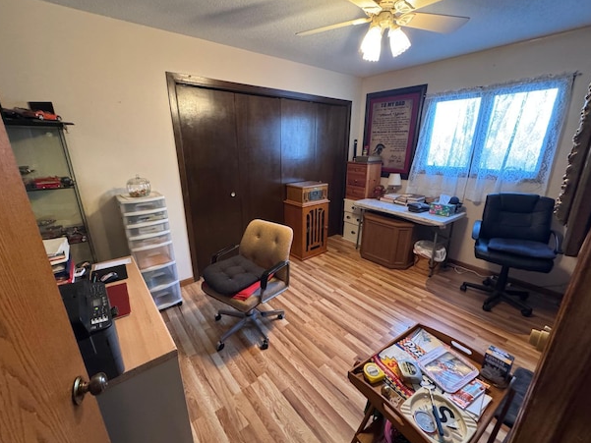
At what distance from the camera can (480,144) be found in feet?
8.87

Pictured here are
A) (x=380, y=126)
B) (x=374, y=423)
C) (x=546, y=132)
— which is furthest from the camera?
(x=380, y=126)

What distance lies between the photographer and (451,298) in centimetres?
250

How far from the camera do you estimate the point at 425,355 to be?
1.24 metres

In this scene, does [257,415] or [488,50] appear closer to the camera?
[257,415]

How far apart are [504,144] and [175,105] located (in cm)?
327

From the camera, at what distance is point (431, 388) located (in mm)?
1061

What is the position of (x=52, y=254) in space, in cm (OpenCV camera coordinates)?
(-133, 18, 133)

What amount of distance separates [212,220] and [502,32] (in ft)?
10.5

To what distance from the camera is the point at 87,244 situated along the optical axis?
77.7 inches

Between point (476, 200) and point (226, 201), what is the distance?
285 centimetres

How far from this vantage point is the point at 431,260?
2.83m

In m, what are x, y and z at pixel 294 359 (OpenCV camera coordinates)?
(-0.01, 1.02, 1.78)

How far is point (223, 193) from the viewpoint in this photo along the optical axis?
2.78 metres

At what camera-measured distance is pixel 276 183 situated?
3.22 metres

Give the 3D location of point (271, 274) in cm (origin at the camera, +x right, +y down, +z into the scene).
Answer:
(-18, 41, 186)

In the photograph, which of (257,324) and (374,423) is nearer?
(374,423)

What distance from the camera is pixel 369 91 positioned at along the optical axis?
145 inches

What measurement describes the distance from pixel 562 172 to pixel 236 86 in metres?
3.25

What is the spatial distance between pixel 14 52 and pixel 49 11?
0.36m

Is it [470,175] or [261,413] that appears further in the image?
[470,175]

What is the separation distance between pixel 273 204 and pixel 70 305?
2.51 m

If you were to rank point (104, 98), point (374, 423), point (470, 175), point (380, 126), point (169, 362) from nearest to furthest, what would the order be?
point (169, 362) < point (374, 423) < point (104, 98) < point (470, 175) < point (380, 126)
